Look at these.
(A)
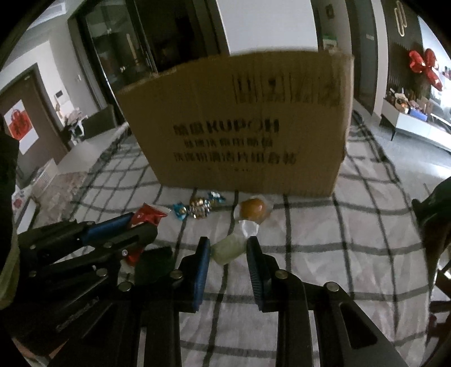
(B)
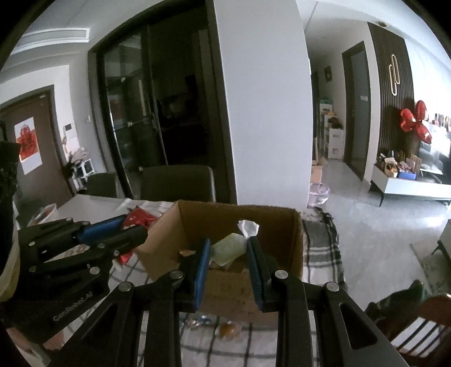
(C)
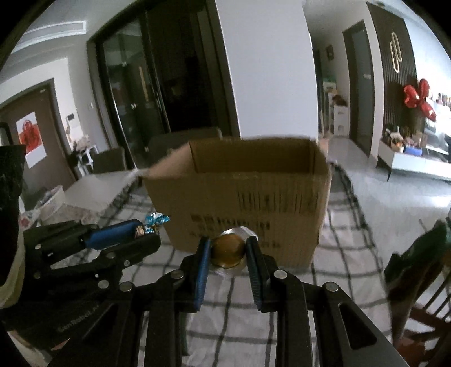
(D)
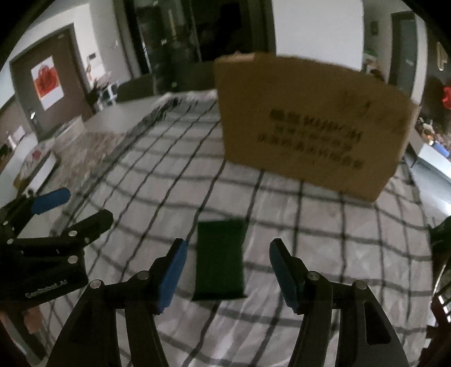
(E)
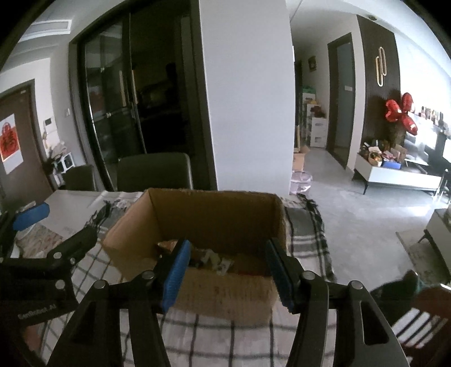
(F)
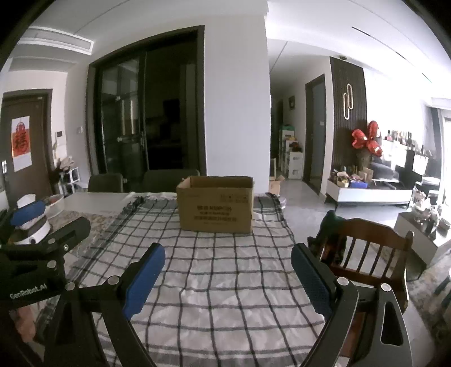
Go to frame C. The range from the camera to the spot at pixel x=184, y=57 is 1118 mm.
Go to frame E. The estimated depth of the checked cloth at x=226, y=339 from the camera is 196 mm.
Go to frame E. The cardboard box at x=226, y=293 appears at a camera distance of 158 mm.
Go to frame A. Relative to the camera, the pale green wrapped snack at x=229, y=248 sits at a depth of 122 mm.
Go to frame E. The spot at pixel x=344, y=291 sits 62 mm from the camera.
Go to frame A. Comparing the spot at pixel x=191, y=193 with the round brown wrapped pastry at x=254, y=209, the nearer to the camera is the round brown wrapped pastry at x=254, y=209.
